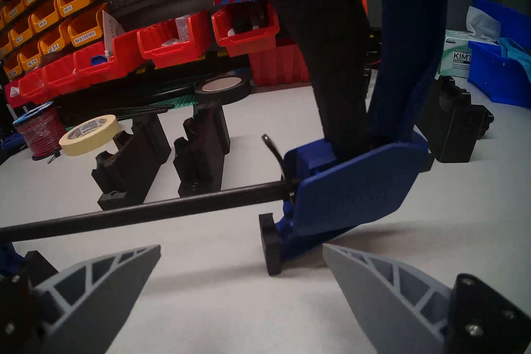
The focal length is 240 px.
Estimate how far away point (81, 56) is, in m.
0.426
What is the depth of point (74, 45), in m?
0.488
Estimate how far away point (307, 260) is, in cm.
16.3
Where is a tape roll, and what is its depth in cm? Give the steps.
Location: (93, 134)
Edges: (62, 149), (117, 121)
Apparent size = √((117 − 62)² + (149 − 121)²) = 62 px
Actual size ≈ 10.9 cm
Depth = focal length × actual size ÷ apparent size = 240 × 10.9 ÷ 62 = 42.2 cm
